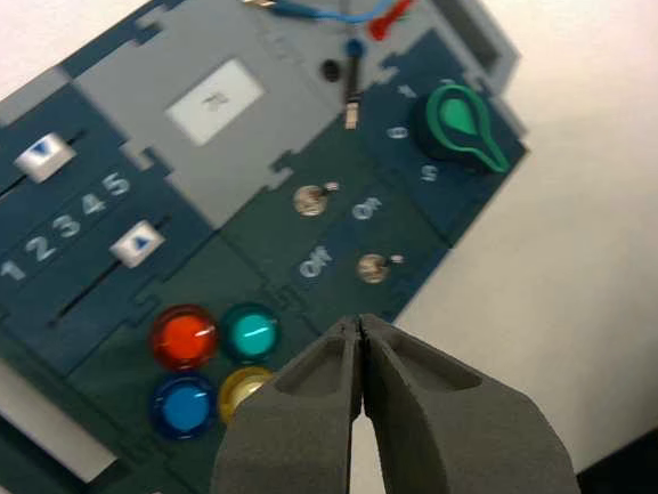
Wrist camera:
When the spot at (42, 341) and the spot at (490, 456) are compared by camera distance, the farther is the spot at (42, 341).
Looking through the camera, the bottom slider at (139, 245) is about 22.8 centimetres away.
The spot at (269, 426) appears at a camera distance of 7.6 centimetres.
From the spot at (254, 323) to the bottom slider at (139, 245) it is 6.8 centimetres.
From the viewpoint of this photo, the spot at (50, 56) is 30.3 centimetres away.
The distance from the camera to the spot at (569, 223) minus the distance to the spot at (307, 77) comes out to 19.0 centimetres.
